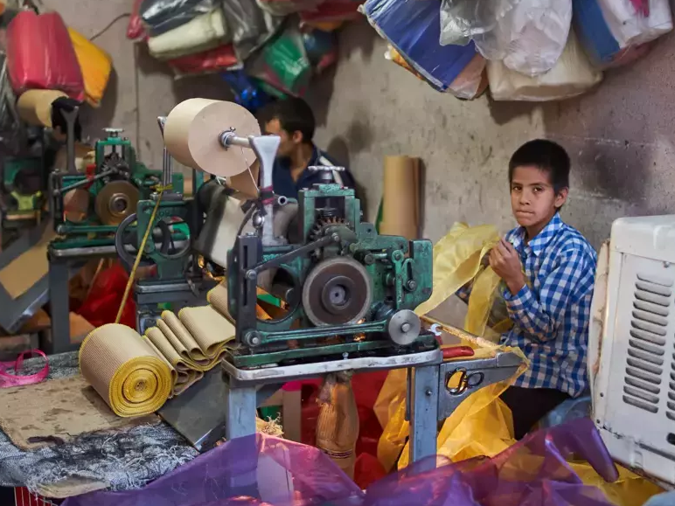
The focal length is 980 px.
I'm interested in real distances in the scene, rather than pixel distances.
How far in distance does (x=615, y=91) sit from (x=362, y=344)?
1316mm

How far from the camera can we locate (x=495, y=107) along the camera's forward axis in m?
3.55

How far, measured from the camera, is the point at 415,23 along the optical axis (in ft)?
9.88

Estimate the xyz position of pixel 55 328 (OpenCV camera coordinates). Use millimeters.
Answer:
(-1079, 288, 3728)

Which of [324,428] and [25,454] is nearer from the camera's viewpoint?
[25,454]

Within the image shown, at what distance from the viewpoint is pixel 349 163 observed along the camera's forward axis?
4.82m

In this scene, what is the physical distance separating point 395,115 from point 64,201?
149 cm

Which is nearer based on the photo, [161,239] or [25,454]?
[25,454]

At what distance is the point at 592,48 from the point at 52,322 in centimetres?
222

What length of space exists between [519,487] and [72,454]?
0.95 metres

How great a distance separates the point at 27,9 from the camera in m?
4.82

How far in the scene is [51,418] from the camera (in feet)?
7.43

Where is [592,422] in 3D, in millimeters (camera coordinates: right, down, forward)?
(561, 374, 2187)

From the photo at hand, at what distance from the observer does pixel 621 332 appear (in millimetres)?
2156

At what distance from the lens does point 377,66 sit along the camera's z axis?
4.42 m

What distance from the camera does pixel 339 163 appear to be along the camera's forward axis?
492cm

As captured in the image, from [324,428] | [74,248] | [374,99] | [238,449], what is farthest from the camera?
[374,99]

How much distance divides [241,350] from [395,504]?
45cm

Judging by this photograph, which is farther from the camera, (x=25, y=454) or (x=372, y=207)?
(x=372, y=207)

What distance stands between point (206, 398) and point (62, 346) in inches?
65.1

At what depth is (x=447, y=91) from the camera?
125 inches

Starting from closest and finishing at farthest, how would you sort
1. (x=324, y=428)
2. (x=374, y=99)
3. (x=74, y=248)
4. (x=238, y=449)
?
(x=238, y=449)
(x=324, y=428)
(x=74, y=248)
(x=374, y=99)

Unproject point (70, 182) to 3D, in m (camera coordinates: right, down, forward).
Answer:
(-1.00, -0.26, 3.64)
